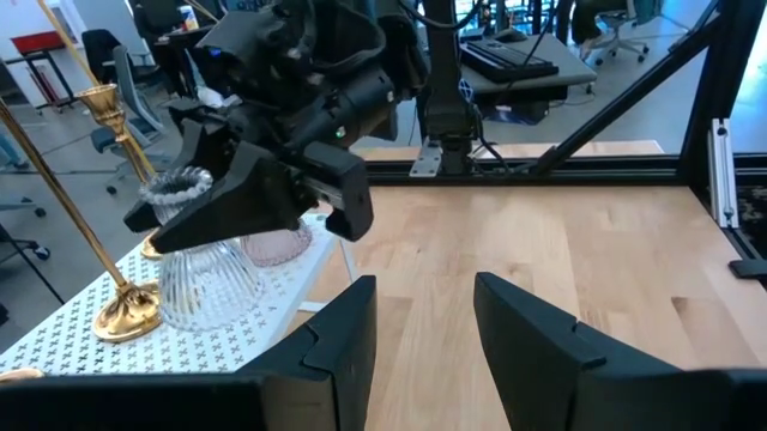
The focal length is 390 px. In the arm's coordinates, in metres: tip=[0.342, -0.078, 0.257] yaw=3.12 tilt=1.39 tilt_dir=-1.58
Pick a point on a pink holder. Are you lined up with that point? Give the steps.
Pink holder: at (278, 244)
Spot straight below the gripper: below the picture
Error right in the picture ≈ -0.114 m
Error up in the picture ≈ 0.197 m
Picture right, in the arm's axes = (cos(yaw), sin(yaw)) = (cos(3.12), sin(3.12)) = (-1.000, 0.022)
Picture up, in the arm's axes = (-sin(yaw), cos(yaw)) = (-0.022, -1.000)
Move = error right × picture right + error up × picture up = -0.114 × (-1.000, 0.022) + 0.197 × (-0.022, -1.000) = (0.110, -0.200) m
Goal = tip + move = (0.342, -0.078) + (0.110, -0.200) = (0.452, -0.278) m
Length of the move = √(0.110² + (-0.200)²) = 0.228 m
Lined up (within 0.02 m)? 0.228 ≥ 0.02, so no
